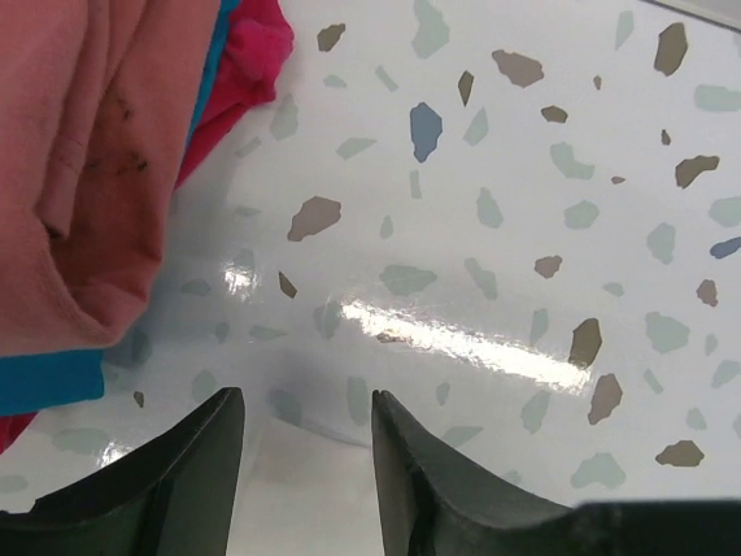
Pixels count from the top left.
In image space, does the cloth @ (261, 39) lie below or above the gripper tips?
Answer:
Above
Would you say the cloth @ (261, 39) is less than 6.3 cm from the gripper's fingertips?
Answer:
No
